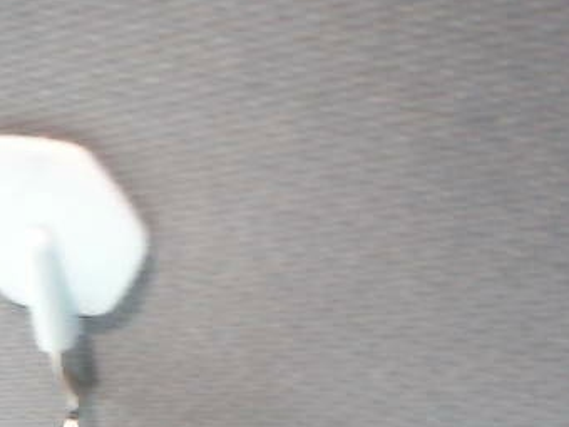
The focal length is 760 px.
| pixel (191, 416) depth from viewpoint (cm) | 13.4 |
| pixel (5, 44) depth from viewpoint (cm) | 10.1 |
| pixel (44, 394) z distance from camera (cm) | 13.9 |
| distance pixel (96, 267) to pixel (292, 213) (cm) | 3.3 |
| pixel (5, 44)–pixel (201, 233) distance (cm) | 3.8 |
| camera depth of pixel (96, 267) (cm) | 11.6 |
